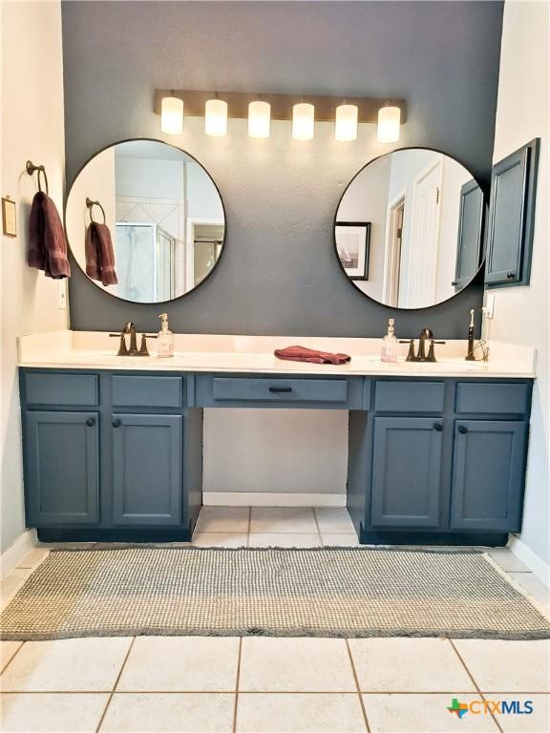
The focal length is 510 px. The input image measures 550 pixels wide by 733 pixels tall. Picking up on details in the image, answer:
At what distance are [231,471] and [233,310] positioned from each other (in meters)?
0.88

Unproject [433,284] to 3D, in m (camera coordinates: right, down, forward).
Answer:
(0.85, -0.44, 2.73)

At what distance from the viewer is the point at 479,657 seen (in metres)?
1.62

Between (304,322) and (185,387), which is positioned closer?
(185,387)

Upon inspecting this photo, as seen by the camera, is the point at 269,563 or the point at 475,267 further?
the point at 475,267

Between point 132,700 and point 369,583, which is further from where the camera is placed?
point 369,583

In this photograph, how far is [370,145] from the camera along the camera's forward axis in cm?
266

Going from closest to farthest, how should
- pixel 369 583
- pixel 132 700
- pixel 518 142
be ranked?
pixel 132 700 → pixel 369 583 → pixel 518 142

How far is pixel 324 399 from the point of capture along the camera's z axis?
7.49 feet

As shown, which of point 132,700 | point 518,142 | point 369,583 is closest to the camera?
point 132,700

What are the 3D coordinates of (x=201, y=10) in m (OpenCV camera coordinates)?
(-0.37, -1.80, 2.57)

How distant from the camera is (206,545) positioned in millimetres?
2320

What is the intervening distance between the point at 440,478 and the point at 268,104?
203 centimetres

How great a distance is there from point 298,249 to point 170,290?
72 centimetres

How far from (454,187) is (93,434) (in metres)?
2.21

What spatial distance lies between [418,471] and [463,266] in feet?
3.80

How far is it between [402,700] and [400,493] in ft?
3.18

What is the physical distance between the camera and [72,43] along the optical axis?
257 cm

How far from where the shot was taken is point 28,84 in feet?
7.27

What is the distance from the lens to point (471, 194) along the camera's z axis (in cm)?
271

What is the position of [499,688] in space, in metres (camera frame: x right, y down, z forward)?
(0.66, 0.95, 1.49)

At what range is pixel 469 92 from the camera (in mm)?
2656

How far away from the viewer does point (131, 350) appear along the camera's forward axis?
100 inches
